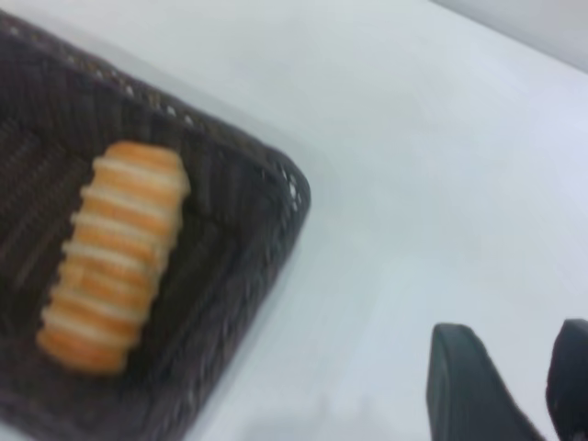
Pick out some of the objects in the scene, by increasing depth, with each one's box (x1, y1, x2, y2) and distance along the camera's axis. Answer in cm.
- striped bread: [37, 142, 190, 375]; 33.2 cm
- dark brown wicker basket: [0, 11, 310, 441]; 36.9 cm

